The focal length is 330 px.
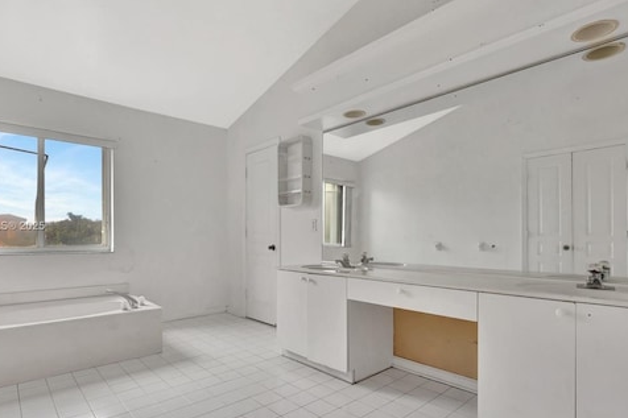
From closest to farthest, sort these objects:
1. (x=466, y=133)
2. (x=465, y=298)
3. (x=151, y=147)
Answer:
(x=465, y=298), (x=466, y=133), (x=151, y=147)

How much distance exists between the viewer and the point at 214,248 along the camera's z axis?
442 cm

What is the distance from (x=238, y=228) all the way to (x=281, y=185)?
3.77 feet

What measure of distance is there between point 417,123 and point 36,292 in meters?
3.80

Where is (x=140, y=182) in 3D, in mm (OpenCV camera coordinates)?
(-2068, -304, 3854)

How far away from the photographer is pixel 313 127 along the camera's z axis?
3327 mm

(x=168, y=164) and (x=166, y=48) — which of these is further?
(x=168, y=164)

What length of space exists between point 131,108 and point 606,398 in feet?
15.0

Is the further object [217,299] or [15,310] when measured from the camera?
[217,299]

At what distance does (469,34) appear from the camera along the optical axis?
2.09 metres

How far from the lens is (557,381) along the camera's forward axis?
146 cm

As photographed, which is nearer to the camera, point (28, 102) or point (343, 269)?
point (343, 269)

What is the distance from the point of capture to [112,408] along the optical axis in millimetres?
1930

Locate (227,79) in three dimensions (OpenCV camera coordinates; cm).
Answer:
(-98, -144, 375)

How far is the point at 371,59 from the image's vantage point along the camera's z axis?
250 centimetres

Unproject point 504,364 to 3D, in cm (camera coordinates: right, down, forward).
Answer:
(92, 76, 161)

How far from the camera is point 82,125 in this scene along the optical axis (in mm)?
3499

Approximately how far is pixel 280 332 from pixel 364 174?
5.00ft

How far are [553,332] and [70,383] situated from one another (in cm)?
303

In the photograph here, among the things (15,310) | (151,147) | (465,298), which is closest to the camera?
(465,298)

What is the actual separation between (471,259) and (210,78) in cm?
318

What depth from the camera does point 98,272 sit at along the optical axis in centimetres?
347

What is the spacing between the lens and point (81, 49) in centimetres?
298
